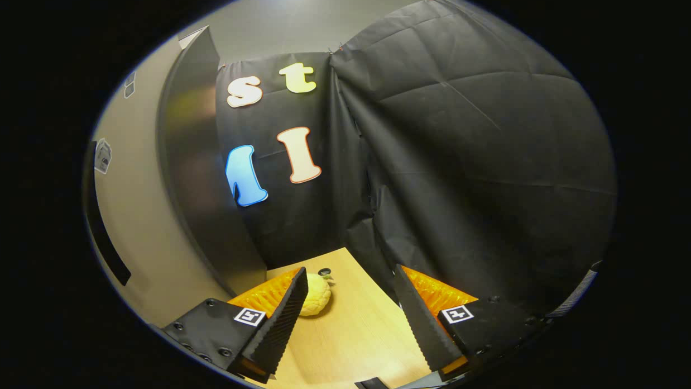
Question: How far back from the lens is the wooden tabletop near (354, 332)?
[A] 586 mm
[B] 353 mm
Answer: B

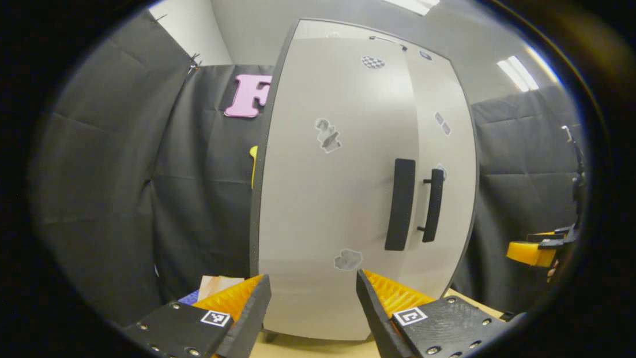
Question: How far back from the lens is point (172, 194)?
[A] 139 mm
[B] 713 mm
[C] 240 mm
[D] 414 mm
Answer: B

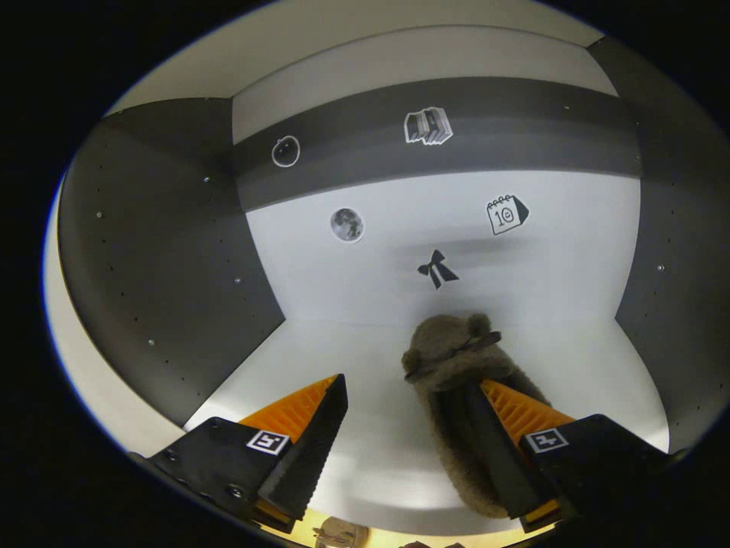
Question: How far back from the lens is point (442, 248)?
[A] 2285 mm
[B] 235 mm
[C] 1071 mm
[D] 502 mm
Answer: B

